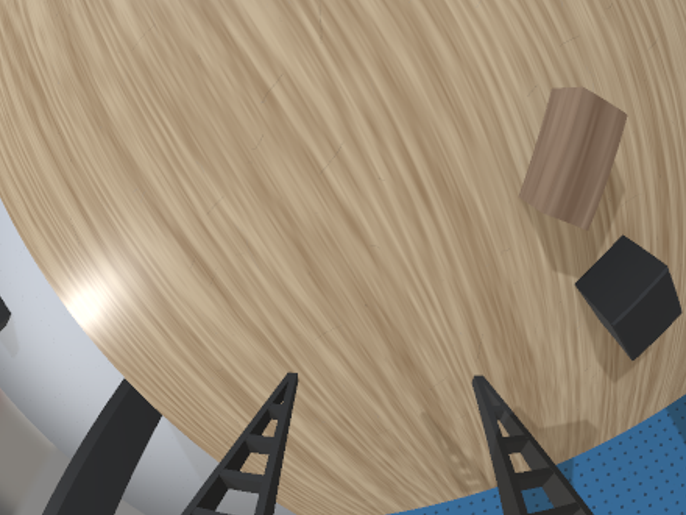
The camera's distance to the surface at (x=116, y=411) is greater than its distance to the cube @ (x=630, y=295) by 85.8 cm.
Of the two, the surface at (x=652, y=364) and the block @ (x=572, y=155), the one nearest the camera is the block @ (x=572, y=155).
The vector from the cube @ (x=630, y=295) to the block @ (x=572, y=155) has a length of 8.4 cm.
In camera coordinates, the surface at (x=669, y=256) has a depth of 15.4 cm.
